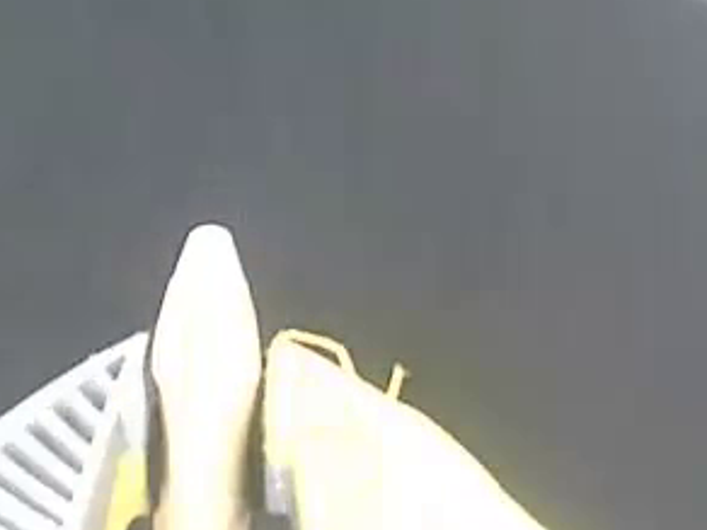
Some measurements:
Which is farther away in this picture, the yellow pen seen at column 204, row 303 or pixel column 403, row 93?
Pixel column 403, row 93 lies farther out.
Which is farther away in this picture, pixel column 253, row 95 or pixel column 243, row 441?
Pixel column 253, row 95 lies farther out.
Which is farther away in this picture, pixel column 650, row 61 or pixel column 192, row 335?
Pixel column 650, row 61 lies farther out.
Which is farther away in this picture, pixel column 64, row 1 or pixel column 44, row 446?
Pixel column 64, row 1 lies farther out.
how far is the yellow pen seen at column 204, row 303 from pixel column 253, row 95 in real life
Straight line: 23.4 cm.
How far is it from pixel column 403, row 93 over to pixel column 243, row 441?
Approximately 26.8 cm.
